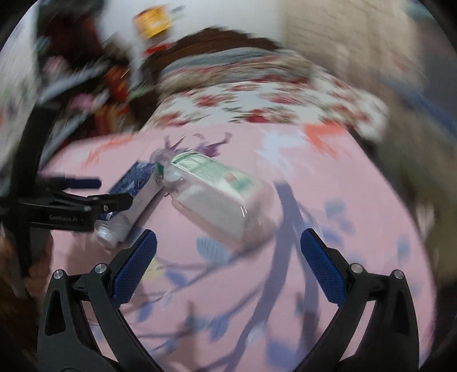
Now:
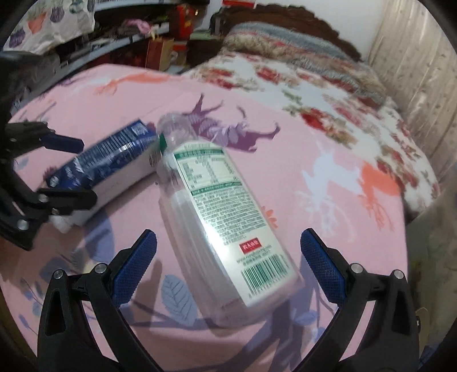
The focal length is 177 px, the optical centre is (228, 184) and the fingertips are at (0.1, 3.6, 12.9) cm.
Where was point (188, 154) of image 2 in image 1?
[179, 159]
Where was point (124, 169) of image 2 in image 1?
[142, 190]
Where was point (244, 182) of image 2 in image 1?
[215, 160]
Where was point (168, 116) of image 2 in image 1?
[155, 152]
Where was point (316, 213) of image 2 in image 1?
[278, 169]
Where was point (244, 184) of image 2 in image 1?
[215, 160]
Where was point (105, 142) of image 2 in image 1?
[123, 179]
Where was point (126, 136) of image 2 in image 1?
[135, 171]
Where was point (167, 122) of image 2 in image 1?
[156, 155]
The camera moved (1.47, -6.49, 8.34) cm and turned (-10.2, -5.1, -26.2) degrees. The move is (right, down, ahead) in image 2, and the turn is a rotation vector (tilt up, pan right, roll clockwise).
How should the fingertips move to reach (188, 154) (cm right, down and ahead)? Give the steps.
In image 1: (179, 159)
Lens distortion: small
Corrected for the turn = (179, 159) rotated by (10.2, 5.1, 26.2) degrees = (217, 111)
Shift in y = 111 - 154 = -43 px
Pixels from centre = 111 - 184 = -73 px
Depth = (focal length × move down - pixels from centre × move ahead) / shift = (177 × (-6.49) - (-73) × 8.34) / (-43) = (-1148.73 - (-608.82)) / (-43) = -539.91 / (-43) = 12.6 cm
Right of the camera = (x - centre x) × depth / focal length = (188 - 228) × 12.6 / 177 = -2.8 cm
Down from the camera = (y - centre y) × depth / focal length = (154 - 184) × 12.6 / 177 = -2.1 cm
From the fingertips = (right, down, depth) - fingertips = (-2.8, -2.1, 12.6) - (0.1, 3.6, 12.9) = (-2.9, -5.7, -0.3) cm
Would the fingertips close on that exact spot? no
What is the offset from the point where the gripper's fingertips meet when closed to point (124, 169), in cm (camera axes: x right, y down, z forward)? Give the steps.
In image 1: (142, 190)
Lens distortion: too large to triangulate
Depth by eye ≈ 13.8 cm
Right of the camera ≈ -9.3 cm
Down from the camera ≈ -1.3 cm
From the fingertips = (right, down, depth) - fingertips = (-9.3, -1.3, 13.8) - (0.1, 3.6, 12.9) = (-9.4, -4.9, 0.9) cm
Would the fingertips close on that exact spot? no
